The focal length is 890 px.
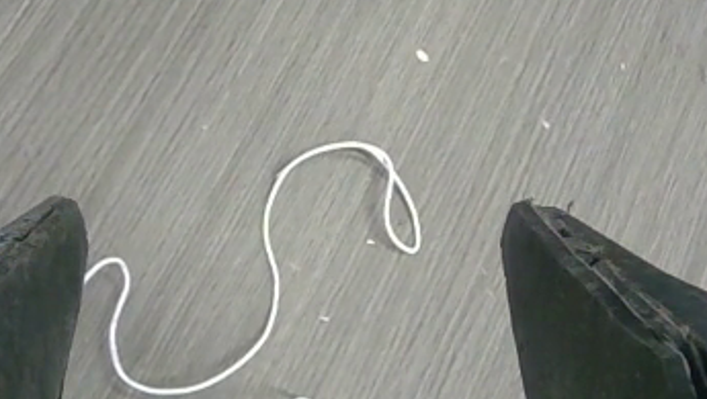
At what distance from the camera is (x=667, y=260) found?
0.39 metres

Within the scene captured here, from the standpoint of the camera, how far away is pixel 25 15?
0.32 meters

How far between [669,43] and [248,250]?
0.715 feet

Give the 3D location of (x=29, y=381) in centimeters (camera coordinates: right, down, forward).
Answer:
(-4.3, 2.4, 11.9)

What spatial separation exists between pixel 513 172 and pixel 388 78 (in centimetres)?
6.6

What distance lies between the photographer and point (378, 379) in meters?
0.35

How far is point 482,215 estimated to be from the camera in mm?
369

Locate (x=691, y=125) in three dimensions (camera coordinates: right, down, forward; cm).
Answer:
(15.4, -3.4, 40.7)

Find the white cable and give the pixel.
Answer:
[275, 273]

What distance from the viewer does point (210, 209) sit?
334 mm

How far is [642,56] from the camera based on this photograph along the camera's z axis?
0.40 m

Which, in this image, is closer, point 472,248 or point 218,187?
point 218,187

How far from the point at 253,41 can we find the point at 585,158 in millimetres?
152

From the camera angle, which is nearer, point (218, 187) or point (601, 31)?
point (218, 187)

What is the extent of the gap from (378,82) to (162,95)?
87mm

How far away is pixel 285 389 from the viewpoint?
336mm

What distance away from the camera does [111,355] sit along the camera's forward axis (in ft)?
1.04
